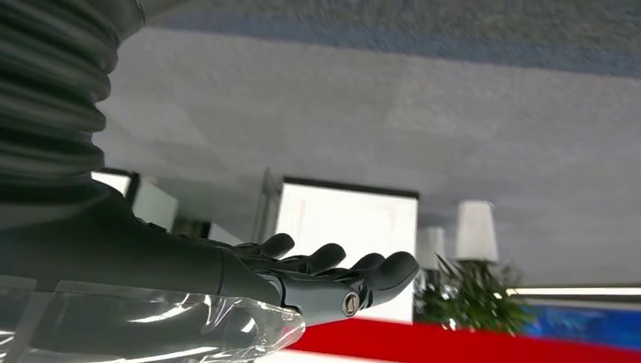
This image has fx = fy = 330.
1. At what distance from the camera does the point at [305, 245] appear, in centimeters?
It's roughly 225.1 cm from the lens.
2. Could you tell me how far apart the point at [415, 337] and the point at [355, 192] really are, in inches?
I'd say 76.7 in.
